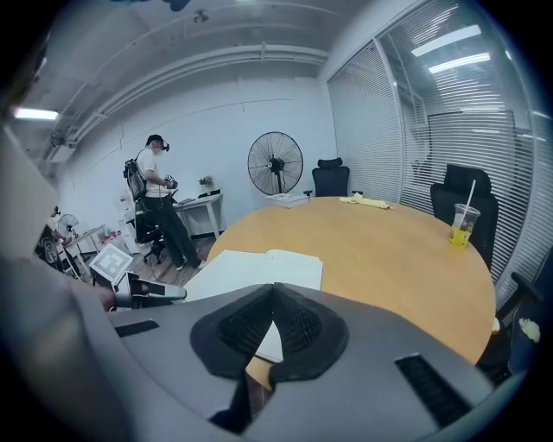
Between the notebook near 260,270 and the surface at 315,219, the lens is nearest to the notebook near 260,270.
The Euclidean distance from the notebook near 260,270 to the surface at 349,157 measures 188.2 cm.
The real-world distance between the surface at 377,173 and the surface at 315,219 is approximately 122.2 cm.
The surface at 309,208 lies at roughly 68.1 cm from the camera.
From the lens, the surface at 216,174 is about 190.2 cm away.
